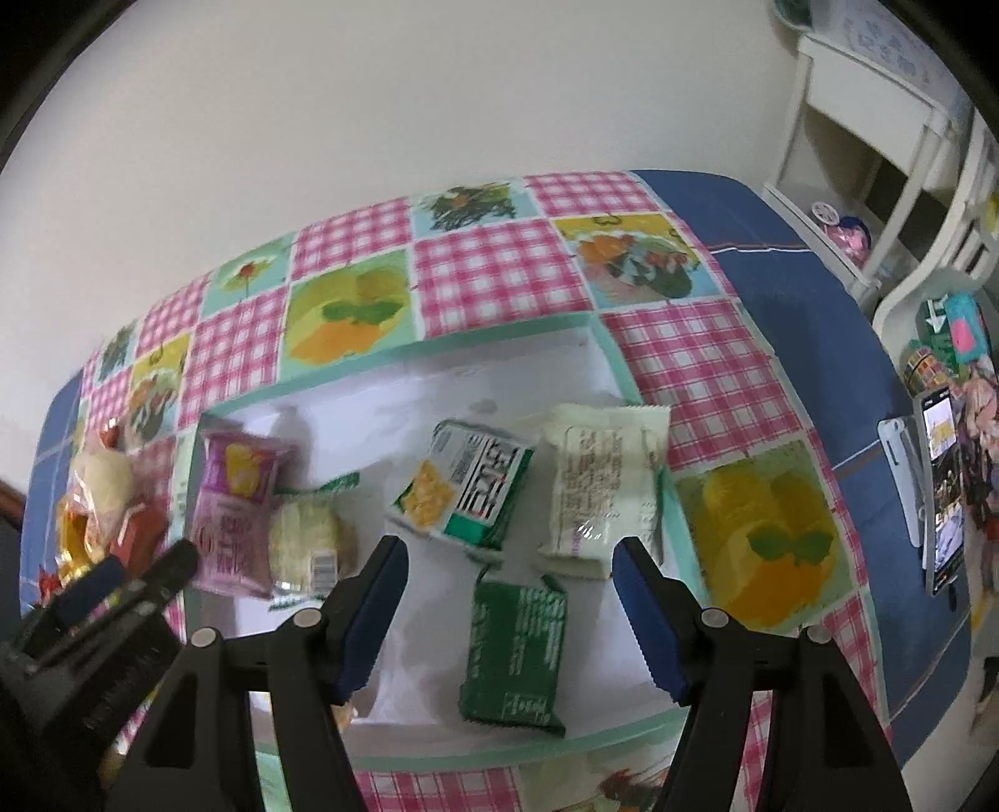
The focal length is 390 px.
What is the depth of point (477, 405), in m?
0.23
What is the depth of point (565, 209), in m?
0.31
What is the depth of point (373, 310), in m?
0.27
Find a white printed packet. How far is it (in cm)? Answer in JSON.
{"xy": [609, 452], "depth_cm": 17.6}
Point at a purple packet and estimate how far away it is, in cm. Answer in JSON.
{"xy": [230, 525], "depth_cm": 17.3}
